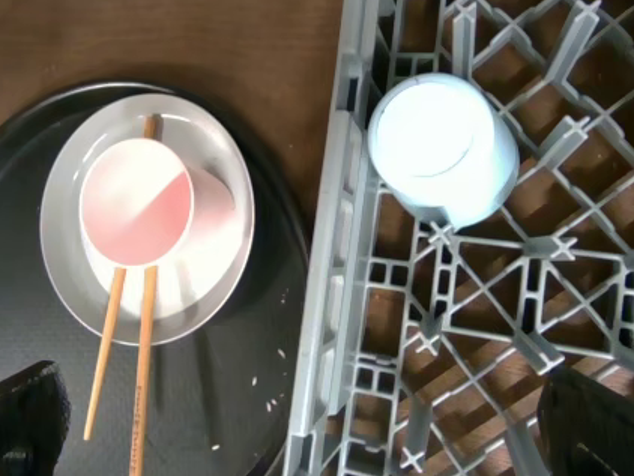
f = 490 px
Compared with the fingertips, the light blue cup sits off to the side by 6 centimeters right.
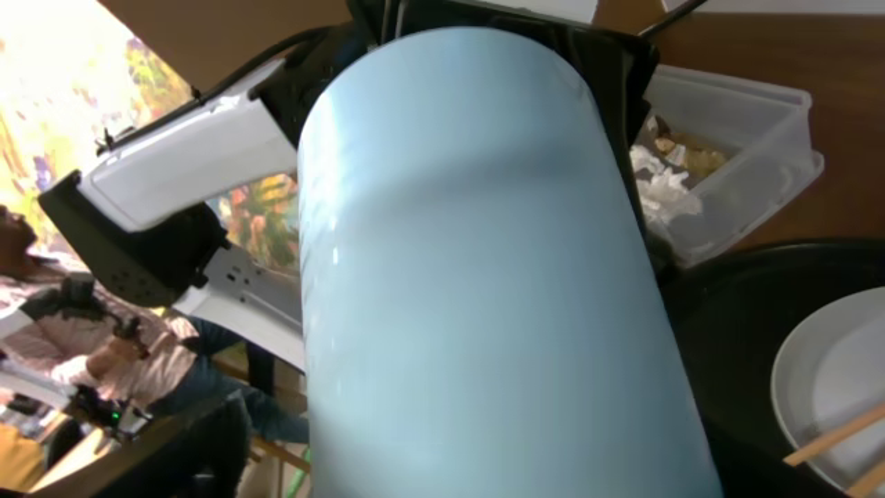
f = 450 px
Compared with the fingertips, the plate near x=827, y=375 sits off to the side by 32 centimeters right.
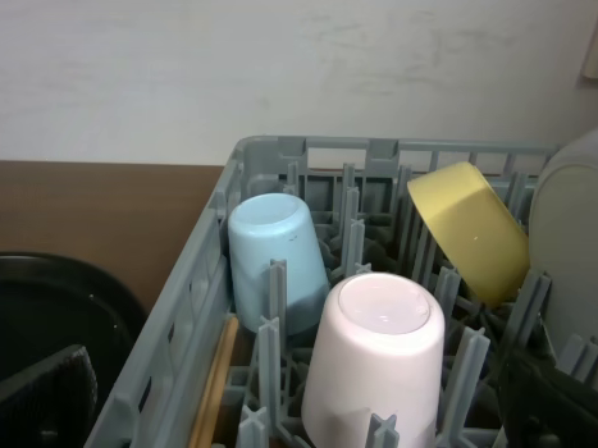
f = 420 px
Compared with the fingertips, the yellow bowl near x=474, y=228 sits off to the side by 12 centimeters right.
